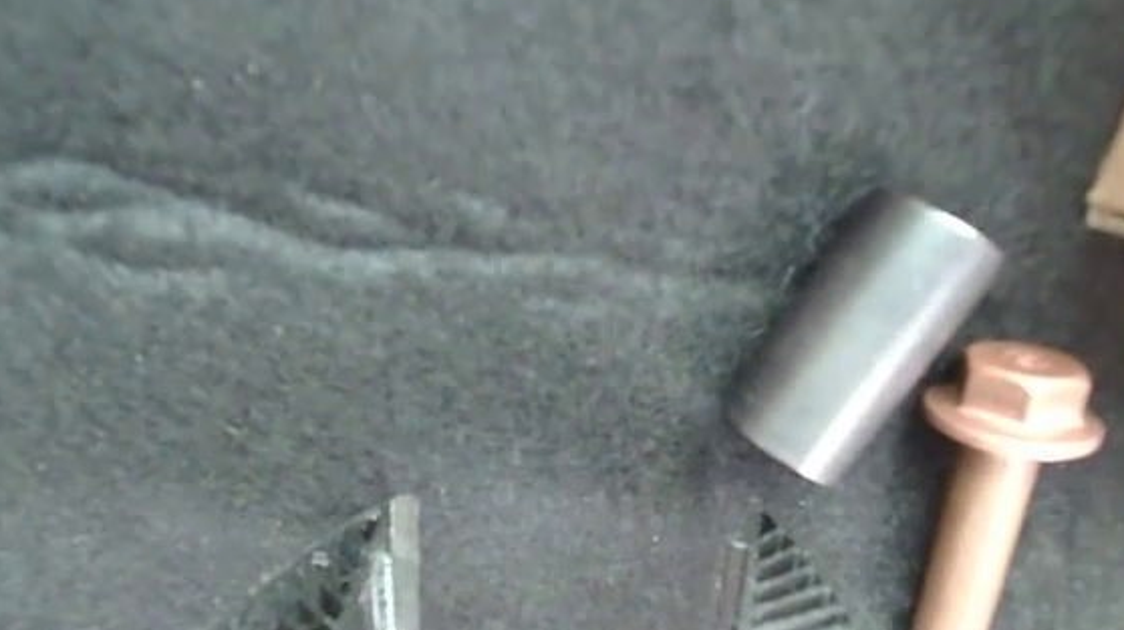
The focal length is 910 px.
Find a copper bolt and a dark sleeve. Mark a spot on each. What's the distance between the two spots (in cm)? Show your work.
Copper bolt: at (990, 482), depth: about 13.1 cm
Dark sleeve: at (863, 363), depth: about 11.9 cm
Difference in the image plane: about 2.8 cm
Depth difference = 13.1 - 11.9 = 1.2 cm
Distance = sqrt(difference in the image plane^2 + depth difference^2) = sqrt(2.8^2 + 1.2^2) = 3.0 cm
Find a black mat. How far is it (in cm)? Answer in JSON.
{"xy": [266, 238], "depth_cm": 12.7}
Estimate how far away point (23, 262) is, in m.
0.127
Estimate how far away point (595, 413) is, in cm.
13.6
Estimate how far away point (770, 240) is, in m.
0.127
